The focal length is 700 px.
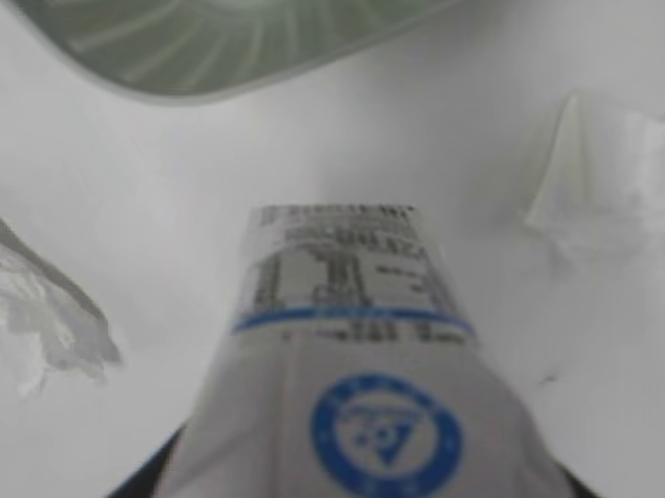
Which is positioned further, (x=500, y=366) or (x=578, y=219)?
(x=500, y=366)

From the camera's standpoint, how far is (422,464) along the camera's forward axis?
64mm

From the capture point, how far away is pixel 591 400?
28.8cm

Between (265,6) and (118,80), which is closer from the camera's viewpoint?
(118,80)

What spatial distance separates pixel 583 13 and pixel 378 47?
0.233 feet

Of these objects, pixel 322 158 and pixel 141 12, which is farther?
pixel 322 158

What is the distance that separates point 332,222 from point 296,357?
41 mm

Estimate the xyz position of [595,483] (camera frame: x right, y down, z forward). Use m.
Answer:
(0.113, 0.100, 0.301)

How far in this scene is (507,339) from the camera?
0.278 metres

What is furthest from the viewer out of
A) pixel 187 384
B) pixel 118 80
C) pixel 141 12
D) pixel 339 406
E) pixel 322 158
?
pixel 187 384

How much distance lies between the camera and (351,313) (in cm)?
8.3

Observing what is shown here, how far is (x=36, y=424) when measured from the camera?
0.281 m

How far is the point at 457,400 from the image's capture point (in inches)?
2.81

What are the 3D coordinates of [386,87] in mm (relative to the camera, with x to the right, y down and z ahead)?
(19, -57, 245)

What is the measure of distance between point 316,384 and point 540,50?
20.5 centimetres

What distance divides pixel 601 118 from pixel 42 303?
20.8 cm

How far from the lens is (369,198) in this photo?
0.844 ft

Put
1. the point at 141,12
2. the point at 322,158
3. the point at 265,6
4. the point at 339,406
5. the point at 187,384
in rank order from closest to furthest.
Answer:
the point at 339,406 → the point at 141,12 → the point at 265,6 → the point at 322,158 → the point at 187,384

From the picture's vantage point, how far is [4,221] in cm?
25.6

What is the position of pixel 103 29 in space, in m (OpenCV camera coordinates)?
(-0.057, -0.055, 0.175)

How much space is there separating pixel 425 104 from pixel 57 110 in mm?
128

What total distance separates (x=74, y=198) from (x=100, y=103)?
36 mm

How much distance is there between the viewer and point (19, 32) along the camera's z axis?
0.772 ft
